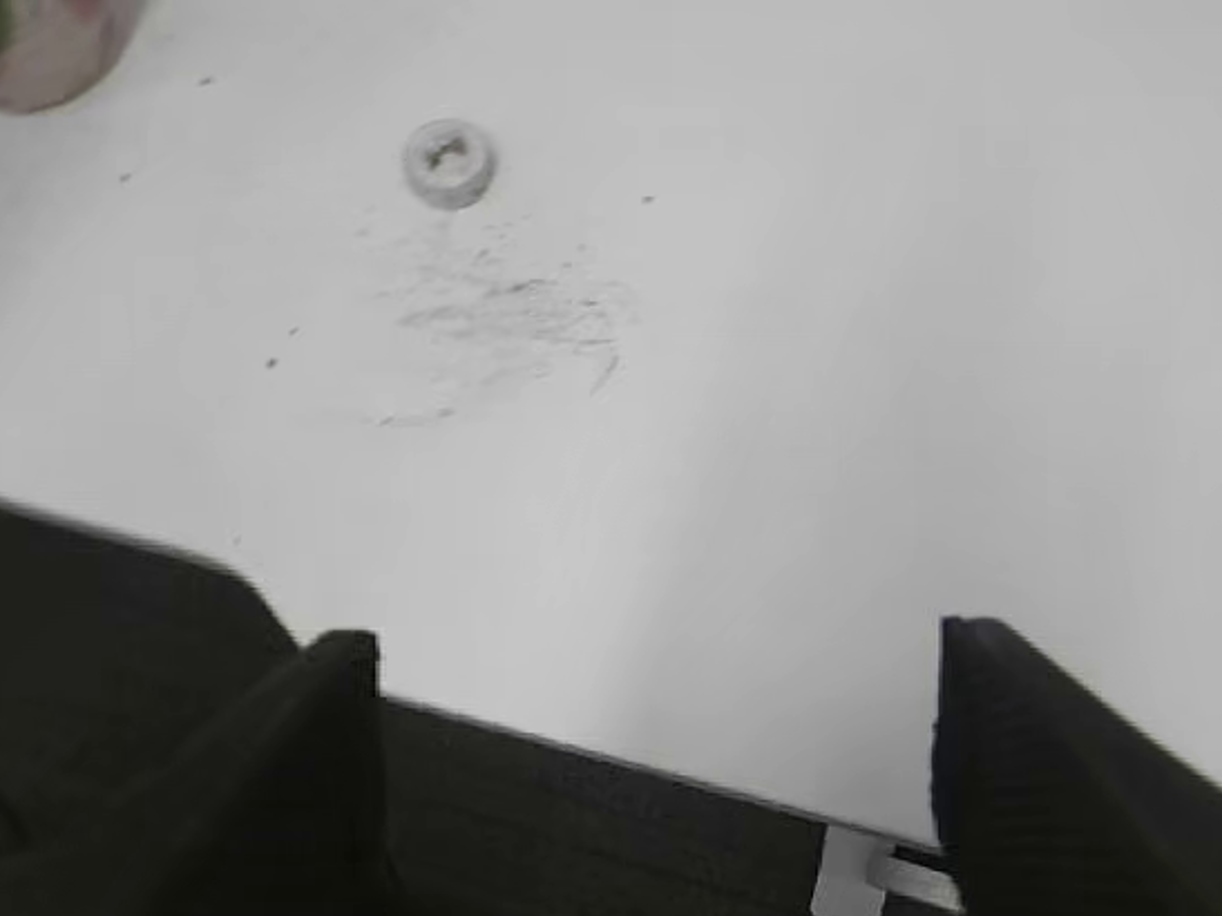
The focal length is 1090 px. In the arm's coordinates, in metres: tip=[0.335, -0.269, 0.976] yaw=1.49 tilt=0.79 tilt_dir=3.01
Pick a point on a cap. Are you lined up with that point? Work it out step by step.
Cap: pixel (445, 164)
Spot straight below the gripper: (594, 878)
Gap right in the picture ≈ -0.061 m
Gap up in the picture ≈ 0.218 m
Picture right, in the arm's axes = (cos(yaw), sin(yaw)) = (cos(1.49), sin(1.49)) = (0.081, 0.997)
Picture up, in the arm's axes = (-sin(yaw), cos(yaw)) = (-0.997, 0.081)
Move = gap right · picture right + gap up · picture up = -0.061 · (0.081, 0.997) + 0.218 · (-0.997, 0.081) = (-0.222, -0.043) m
New position = tip + move = (0.335, -0.269) + (-0.222, -0.043) = (0.113, -0.312) m
Length of the move = √((-0.222)² + (-0.043)²) = 0.226 m
Lined up (within 0.02 m)? 0.226 ≥ 0.02, so no
